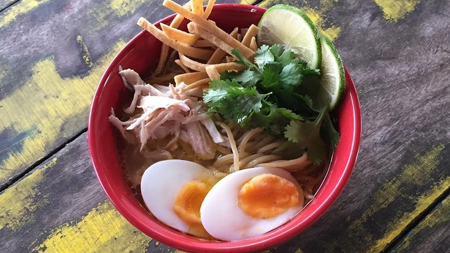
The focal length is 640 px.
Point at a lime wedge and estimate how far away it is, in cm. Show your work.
Position in the image: (332, 74)
Endpoints: (327, 38), (334, 107)
Span in pixels = √((334 − 327)² + (107 − 38)²) = 69 px
Real span ≈ 3.7 cm
Distance = focal length × real span ÷ span in pixels = 640 × 3.7 ÷ 69 = 34.3 cm
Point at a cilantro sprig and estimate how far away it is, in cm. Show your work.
Position in the image: (276, 99)
Endpoints: (222, 72), (338, 133)
Span in pixels = √((338 − 222)² + (133 − 72)²) = 131 px
Real span ≈ 7.1 cm
Distance = focal length × real span ÷ span in pixels = 640 × 7.1 ÷ 131 = 34.7 cm
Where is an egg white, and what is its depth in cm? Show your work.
Position in the image: (232, 215)
Endpoints: (201, 219), (302, 189)
Span in pixels = √((302 − 201)² + (219 − 189)²) = 105 px
Real span ≈ 5.6 cm
Distance = focal length × real span ÷ span in pixels = 640 × 5.6 ÷ 105 = 34.1 cm
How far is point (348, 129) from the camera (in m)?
0.340
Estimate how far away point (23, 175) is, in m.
0.385
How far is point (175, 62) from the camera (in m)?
0.390
